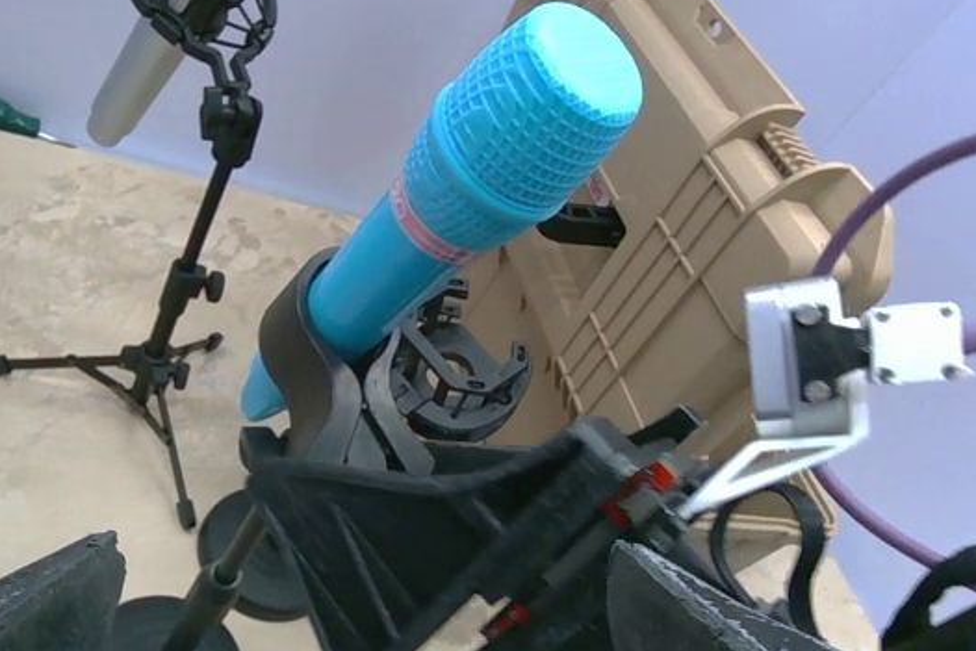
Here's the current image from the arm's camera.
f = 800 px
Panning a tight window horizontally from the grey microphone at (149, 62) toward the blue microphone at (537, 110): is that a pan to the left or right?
right

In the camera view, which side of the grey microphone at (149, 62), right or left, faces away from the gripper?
left

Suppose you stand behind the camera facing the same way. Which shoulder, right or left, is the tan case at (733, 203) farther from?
left

